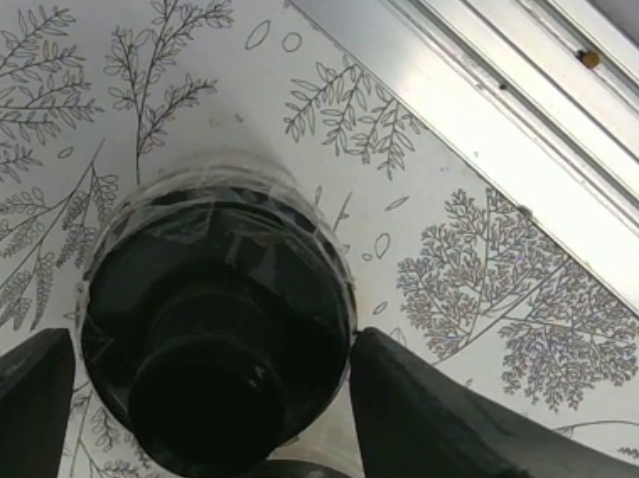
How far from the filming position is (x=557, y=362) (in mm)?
268

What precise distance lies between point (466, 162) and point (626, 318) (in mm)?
78

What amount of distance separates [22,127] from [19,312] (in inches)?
2.57

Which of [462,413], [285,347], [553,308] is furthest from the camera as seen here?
[553,308]

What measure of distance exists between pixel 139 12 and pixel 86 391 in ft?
0.438

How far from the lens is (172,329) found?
0.121 meters

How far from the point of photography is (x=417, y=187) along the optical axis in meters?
0.253

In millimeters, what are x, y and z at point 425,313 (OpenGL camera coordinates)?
(36, -26, -261)

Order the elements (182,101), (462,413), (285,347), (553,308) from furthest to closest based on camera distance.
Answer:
(553,308) > (182,101) > (285,347) > (462,413)

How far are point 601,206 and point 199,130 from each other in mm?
144

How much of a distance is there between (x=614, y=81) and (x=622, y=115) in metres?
0.012

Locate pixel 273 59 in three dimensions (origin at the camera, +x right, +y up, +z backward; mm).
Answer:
(-16, 59, -242)

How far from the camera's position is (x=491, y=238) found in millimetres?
258

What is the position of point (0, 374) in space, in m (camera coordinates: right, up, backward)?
(-0.050, -0.021, -0.108)

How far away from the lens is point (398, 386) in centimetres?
11.1

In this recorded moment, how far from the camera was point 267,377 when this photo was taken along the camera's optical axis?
0.117 m

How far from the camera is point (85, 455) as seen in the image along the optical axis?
25.7 cm

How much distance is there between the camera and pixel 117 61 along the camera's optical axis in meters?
0.237

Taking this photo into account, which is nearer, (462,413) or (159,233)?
(462,413)

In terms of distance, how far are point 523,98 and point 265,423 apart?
18.6cm

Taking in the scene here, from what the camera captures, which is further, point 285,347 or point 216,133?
point 216,133

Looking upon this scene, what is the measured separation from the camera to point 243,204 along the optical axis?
0.471 ft

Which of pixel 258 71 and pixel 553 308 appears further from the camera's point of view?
pixel 553 308
